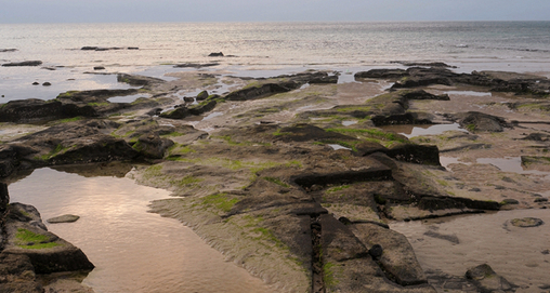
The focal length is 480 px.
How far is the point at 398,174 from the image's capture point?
948 cm

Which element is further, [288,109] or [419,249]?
[288,109]

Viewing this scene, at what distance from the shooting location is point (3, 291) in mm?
4724

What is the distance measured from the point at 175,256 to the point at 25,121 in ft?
42.9

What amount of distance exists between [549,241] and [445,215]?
1.51 meters

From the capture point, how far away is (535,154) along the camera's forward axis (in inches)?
481

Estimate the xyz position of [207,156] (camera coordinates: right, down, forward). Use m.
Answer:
(-1.57, 0.22, 11.06)

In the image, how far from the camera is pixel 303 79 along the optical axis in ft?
97.3

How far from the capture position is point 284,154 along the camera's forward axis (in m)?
10.6

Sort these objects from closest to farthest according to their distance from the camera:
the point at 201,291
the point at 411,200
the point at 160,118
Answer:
1. the point at 201,291
2. the point at 411,200
3. the point at 160,118

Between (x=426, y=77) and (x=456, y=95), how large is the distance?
13.8ft

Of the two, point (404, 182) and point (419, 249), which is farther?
point (404, 182)

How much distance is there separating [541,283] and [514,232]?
5.24ft

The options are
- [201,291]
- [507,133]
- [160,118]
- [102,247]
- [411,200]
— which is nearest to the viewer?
[201,291]

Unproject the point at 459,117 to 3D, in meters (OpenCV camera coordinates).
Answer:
(6.40, -1.03, 17.22)

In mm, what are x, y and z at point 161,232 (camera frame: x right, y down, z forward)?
(-1737, 1320, 7322)

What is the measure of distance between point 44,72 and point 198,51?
31009mm

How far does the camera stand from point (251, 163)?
1019 cm

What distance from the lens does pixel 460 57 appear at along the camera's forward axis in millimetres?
49846

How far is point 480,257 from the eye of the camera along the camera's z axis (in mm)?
6687

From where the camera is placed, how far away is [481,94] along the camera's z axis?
24.7 m

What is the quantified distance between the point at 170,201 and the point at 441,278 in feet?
15.3

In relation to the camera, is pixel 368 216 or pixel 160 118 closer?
pixel 368 216
